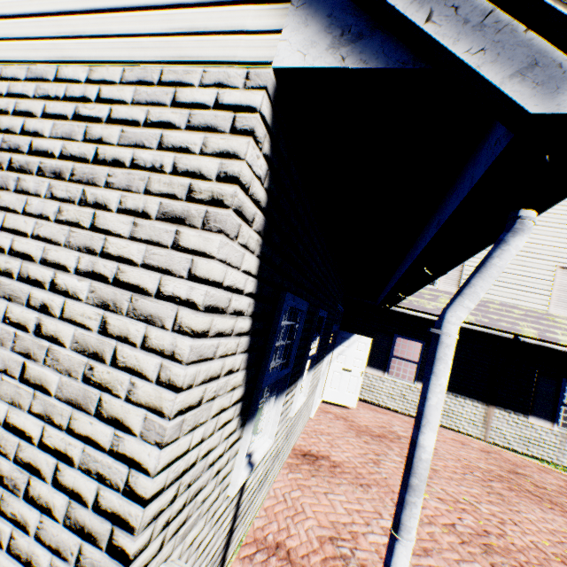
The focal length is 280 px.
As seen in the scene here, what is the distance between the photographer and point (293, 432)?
4.89 meters

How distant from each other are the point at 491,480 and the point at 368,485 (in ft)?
11.5

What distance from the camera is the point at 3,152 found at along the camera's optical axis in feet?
5.65

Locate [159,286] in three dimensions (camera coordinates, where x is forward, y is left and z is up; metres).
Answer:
(1.29, 0.57, -0.01)

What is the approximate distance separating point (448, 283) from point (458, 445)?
5062 mm

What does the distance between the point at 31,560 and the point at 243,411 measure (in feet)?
3.89

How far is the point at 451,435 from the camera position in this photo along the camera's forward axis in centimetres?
883

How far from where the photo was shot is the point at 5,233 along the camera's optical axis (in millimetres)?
1609

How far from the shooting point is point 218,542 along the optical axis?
7.25 ft

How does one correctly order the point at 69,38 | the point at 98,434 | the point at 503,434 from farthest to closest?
the point at 503,434
the point at 69,38
the point at 98,434

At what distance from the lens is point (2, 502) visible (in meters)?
1.34

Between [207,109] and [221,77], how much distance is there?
17 centimetres

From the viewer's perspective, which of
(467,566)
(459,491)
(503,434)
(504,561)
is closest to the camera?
(467,566)

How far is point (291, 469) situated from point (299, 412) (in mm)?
856

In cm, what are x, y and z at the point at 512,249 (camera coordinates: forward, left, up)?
(144, -116, 17)

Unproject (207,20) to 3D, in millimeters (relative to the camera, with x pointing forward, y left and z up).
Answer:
(1460, 390, 1353)

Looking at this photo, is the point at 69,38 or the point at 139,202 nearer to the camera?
the point at 139,202

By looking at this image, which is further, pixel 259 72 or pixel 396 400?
pixel 396 400

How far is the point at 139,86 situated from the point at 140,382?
59.7 inches

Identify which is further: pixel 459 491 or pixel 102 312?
pixel 459 491

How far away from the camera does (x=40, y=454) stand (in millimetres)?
1322

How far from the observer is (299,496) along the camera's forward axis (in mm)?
3963

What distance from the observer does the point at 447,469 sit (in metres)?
6.12
